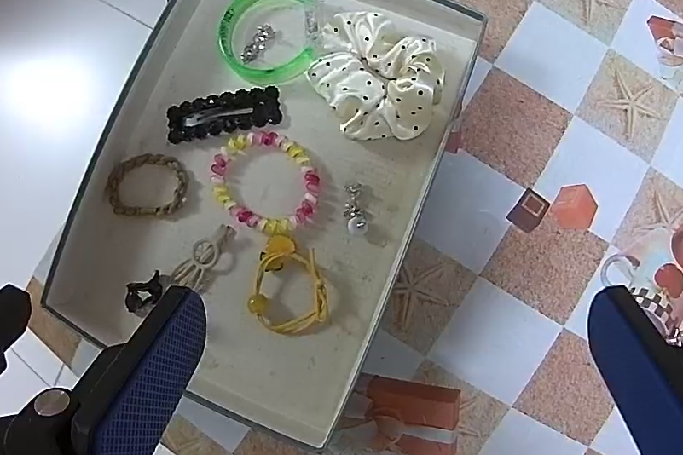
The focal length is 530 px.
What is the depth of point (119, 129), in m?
0.32
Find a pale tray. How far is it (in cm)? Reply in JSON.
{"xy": [287, 383], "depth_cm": 30.5}
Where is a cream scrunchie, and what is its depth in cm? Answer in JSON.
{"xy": [377, 76], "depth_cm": 33.9}
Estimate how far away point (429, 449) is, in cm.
29.8
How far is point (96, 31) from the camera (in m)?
0.98
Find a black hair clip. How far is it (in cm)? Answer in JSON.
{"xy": [254, 106], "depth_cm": 34.1}
